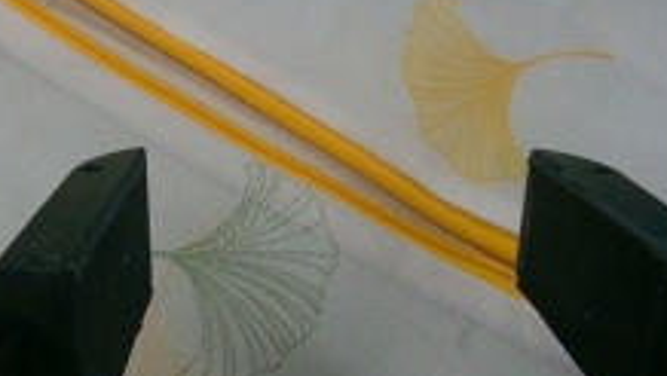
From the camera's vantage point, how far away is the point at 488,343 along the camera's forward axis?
0.477 feet

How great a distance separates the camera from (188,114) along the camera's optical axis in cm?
15.8

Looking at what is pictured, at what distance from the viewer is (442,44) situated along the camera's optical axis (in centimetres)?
18.1

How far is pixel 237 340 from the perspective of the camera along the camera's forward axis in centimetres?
13.5

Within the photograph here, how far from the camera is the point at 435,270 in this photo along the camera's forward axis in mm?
151

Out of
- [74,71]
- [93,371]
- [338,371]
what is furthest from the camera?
[74,71]

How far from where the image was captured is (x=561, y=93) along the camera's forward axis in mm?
181

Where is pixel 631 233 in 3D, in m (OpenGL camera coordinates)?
(0.033, -0.005, -0.078)

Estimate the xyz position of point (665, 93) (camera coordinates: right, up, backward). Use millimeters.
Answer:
(91, 26, -189)

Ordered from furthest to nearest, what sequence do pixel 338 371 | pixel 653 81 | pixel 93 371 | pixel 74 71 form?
pixel 653 81, pixel 74 71, pixel 338 371, pixel 93 371

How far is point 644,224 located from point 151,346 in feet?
0.306

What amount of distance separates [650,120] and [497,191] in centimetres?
5.3

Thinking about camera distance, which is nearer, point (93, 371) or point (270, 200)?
point (93, 371)

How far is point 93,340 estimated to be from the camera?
7.0 centimetres

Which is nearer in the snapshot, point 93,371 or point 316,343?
point 93,371

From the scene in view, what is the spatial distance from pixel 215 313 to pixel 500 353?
6.0cm

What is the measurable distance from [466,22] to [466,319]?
8.4 centimetres

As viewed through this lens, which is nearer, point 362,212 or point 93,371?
point 93,371

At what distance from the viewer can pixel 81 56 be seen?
16.0 cm

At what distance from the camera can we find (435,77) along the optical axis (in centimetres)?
17.5

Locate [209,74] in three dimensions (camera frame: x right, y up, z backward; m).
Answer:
(-0.031, 0.029, -0.164)

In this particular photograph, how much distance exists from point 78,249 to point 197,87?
9.9cm
